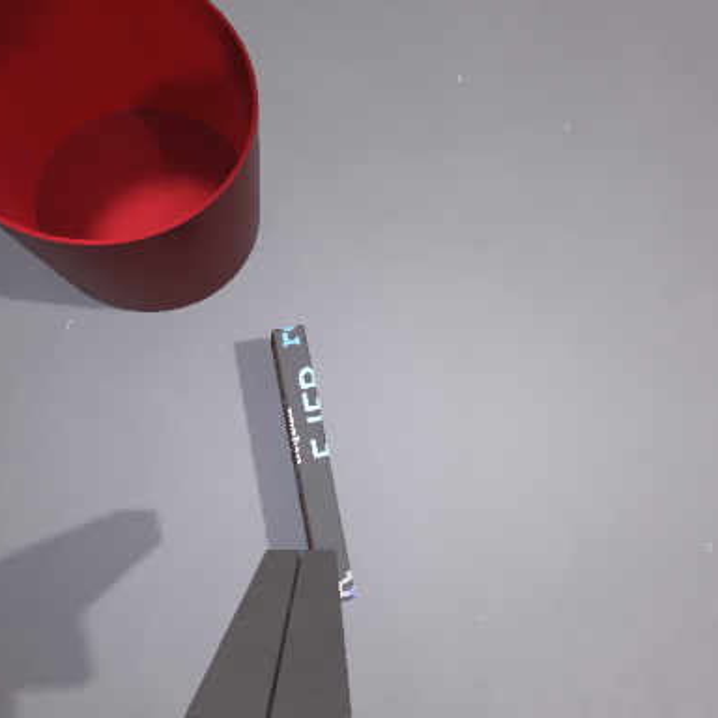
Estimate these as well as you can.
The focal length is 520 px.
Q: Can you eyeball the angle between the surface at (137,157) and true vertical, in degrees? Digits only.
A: 90
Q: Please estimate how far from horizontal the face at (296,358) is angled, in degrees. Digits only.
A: 0
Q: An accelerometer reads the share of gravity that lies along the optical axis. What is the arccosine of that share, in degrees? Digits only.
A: 14
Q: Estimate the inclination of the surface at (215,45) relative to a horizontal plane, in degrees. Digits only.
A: 90
